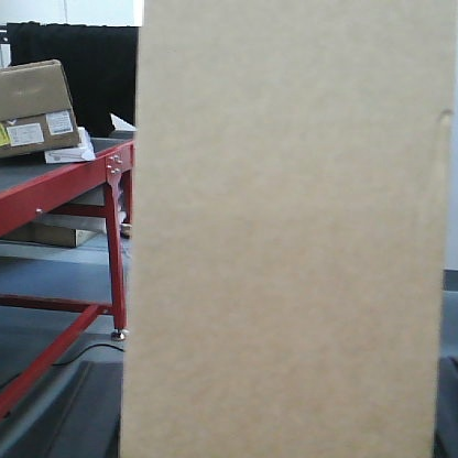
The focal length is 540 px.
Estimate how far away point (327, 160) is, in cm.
7.7
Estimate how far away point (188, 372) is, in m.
0.078
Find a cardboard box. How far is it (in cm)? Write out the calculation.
Position in the image: (286, 265)
Edges: (133, 256), (443, 271)
Span in pixels = √((443 - 133)² + (271 - 256)²) = 310 px
True span ≈ 4.5 cm
Distance = focal length × true span / span in pixels = 540 × 4.5 / 310 = 7.8 cm
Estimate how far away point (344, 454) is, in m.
0.079
